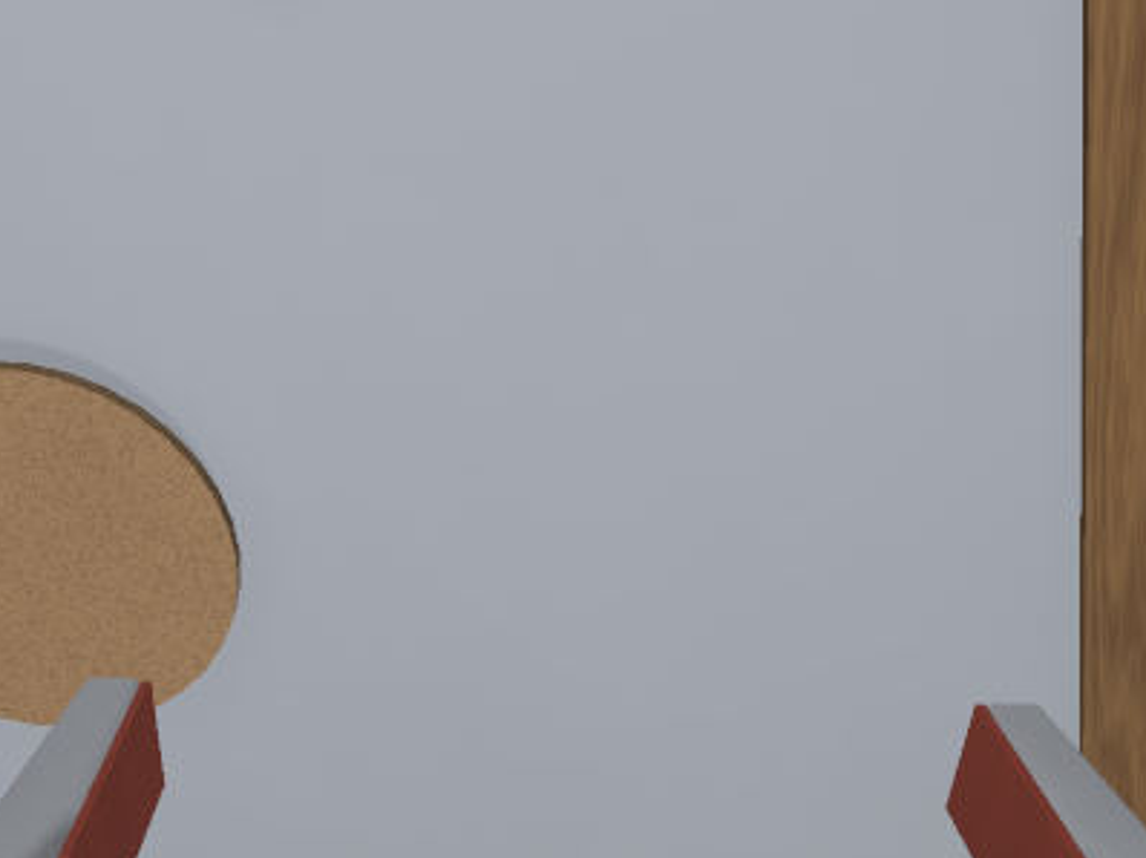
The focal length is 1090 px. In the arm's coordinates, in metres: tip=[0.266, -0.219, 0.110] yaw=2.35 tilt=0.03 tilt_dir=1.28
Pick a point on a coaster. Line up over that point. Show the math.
Coaster: at (24, 539)
Spot straight below the gripper: (518, 370)
Offset right in the image: about -0.105 m
Offset up in the image: about -0.040 m
Image right, in the arm's axes = (cos(yaw), sin(yaw)) = (cos(2.35), sin(2.35)) = (-0.703, 0.711)
Image up, in the arm's axes = (-sin(yaw), cos(yaw)) = (-0.711, -0.703)
Move = offset right * image right + offset up * image up = -0.105 * (-0.703, 0.711) + (-0.040) * (-0.711, -0.703) = (0.102, -0.047) m
Target = tip + move = (0.266, -0.219) + (0.102, -0.047) = (0.368, -0.266) m
Distance to move = sqrt(0.102^2 + (-0.047)^2) = 0.112 m
Lined up already (within 0.02 m)? 0.112 >= 0.02, so no
